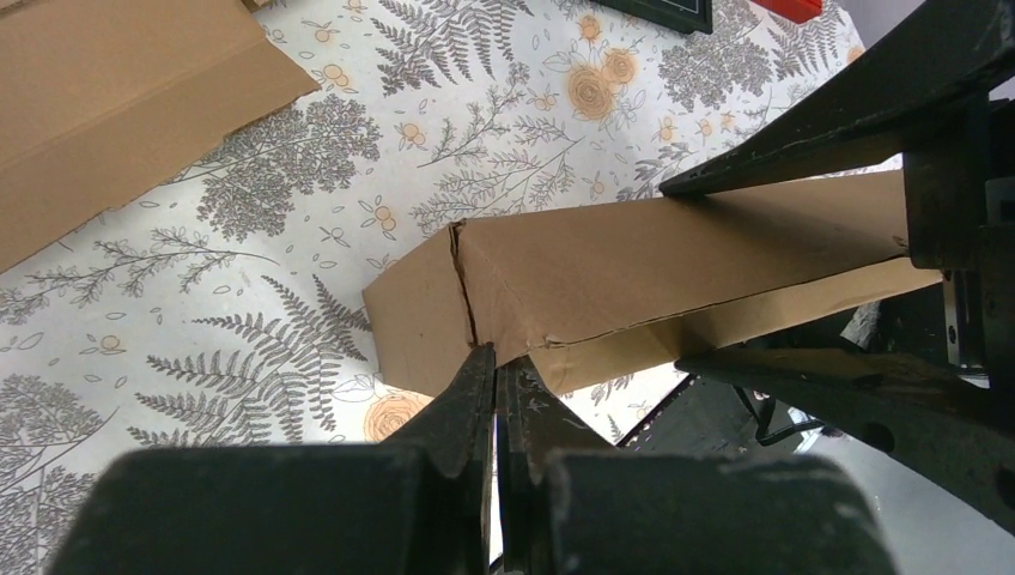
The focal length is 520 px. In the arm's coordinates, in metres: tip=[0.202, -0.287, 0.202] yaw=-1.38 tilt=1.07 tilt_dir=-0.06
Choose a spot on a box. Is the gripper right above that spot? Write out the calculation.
Box: at (611, 288)
Spot straight below the gripper: (439, 359)
Gap right in the picture: about 0.022 m
Gap up in the picture: about 0.019 m
Picture right, in the arm's axes = (cos(yaw), sin(yaw)) = (cos(-1.38), sin(-1.38)) = (0.190, -0.982)
Picture up, in the arm's axes = (-sin(yaw), cos(yaw)) = (0.982, 0.190)
Move = gap right * picture right + gap up * picture up = 0.022 * (0.190, -0.982) + 0.019 * (0.982, 0.190) = (0.023, -0.018) m
New position = tip + move = (0.202, -0.287) + (0.023, -0.018) = (0.225, -0.305) m
Distance to move = sqrt(0.023^2 + (-0.018)^2) = 0.029 m
Lined up (within 0.02 m)? 0.029 >= 0.02, so no
